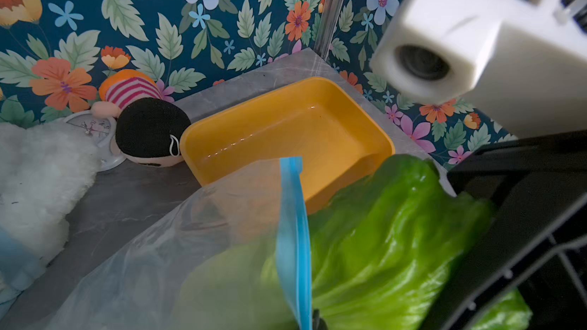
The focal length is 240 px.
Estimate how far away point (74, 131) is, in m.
0.27
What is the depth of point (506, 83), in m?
0.08
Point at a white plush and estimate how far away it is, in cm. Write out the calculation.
Position in the image: (43, 159)
Endpoints: (43, 124), (43, 265)
Size in the image = 265 - 124 = 141 px
Real size: about 15.3 cm
Distance from the camera = focal length * real size / size in the image = 240 * 15.3 / 141 = 26.0 cm
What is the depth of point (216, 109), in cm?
49.9
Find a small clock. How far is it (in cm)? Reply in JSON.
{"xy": [100, 128], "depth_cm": 35.9}
